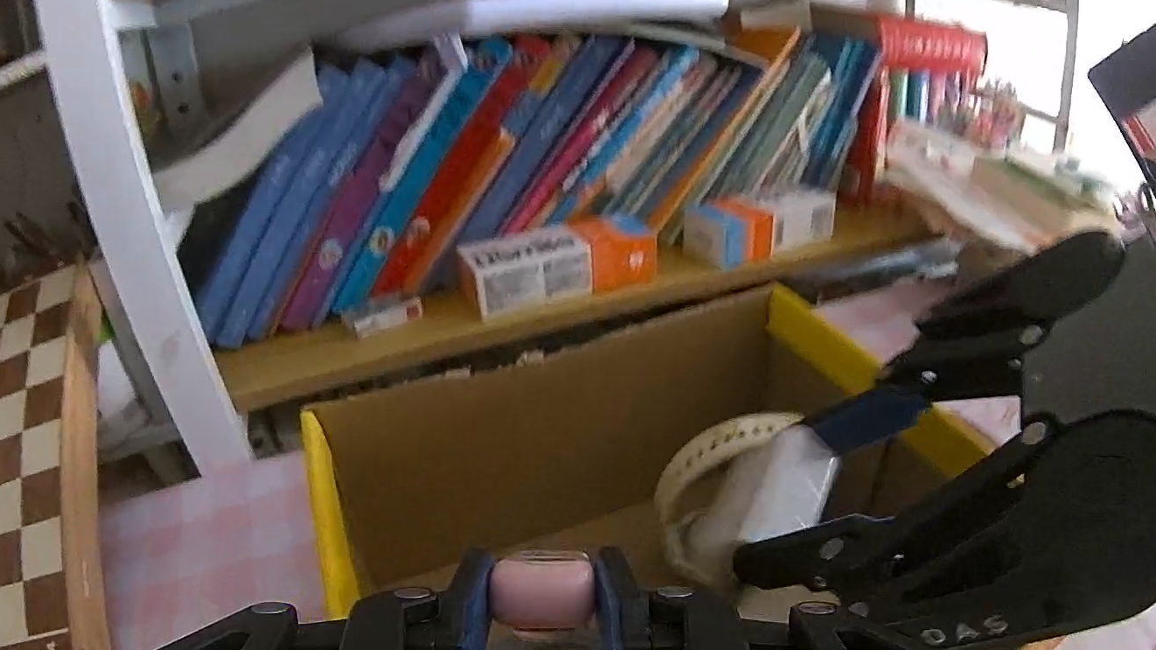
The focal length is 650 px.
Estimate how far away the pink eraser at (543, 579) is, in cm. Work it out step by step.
Actual span ≈ 1.5 cm
Edges: (543, 550), (543, 632)
Apparent span = 632 - 550 = 82 px
Distance from the camera = focal length * actual span / apparent span = 650 * 1.5 / 82 = 11.9 cm
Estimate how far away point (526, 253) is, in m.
0.46
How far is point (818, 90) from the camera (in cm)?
52.4
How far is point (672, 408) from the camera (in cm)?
32.8
